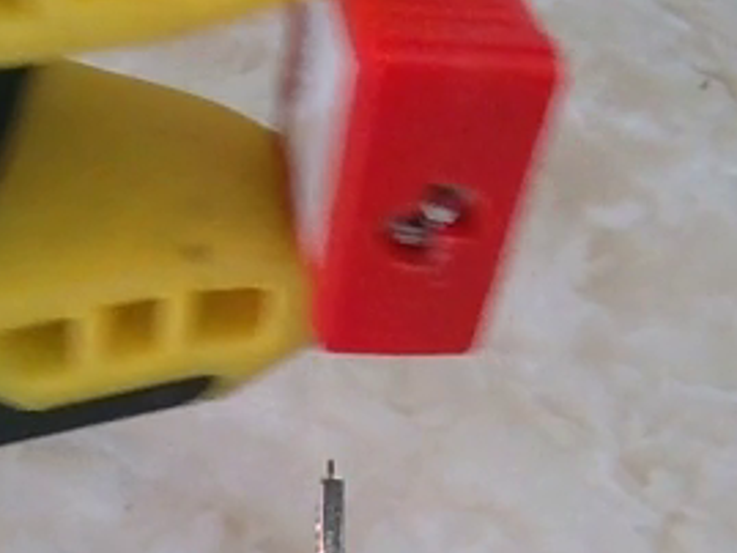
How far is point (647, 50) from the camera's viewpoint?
1.740ft

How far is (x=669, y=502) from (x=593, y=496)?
27 millimetres

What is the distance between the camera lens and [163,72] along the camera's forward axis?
1.631ft

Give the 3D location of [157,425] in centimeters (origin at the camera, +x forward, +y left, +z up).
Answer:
(37.8, 7.5, -5.3)

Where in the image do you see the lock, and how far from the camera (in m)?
(428,157), 0.110 m

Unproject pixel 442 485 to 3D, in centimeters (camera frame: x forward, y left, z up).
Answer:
(37.2, -2.6, -7.3)

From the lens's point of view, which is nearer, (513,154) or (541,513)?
(513,154)

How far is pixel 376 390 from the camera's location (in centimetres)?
39.5

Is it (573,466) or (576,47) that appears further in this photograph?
(576,47)

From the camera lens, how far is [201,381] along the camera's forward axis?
0.144m

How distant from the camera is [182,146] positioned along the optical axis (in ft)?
0.472

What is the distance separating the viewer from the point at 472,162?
111mm

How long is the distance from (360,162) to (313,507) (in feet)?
0.901

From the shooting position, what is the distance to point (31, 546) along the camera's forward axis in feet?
1.129

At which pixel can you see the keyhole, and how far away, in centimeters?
(428,225), 11.6 centimeters

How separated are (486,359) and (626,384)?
53mm

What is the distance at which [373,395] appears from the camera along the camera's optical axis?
0.393 meters

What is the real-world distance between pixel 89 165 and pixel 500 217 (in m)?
0.055

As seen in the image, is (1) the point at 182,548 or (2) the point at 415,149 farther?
(1) the point at 182,548
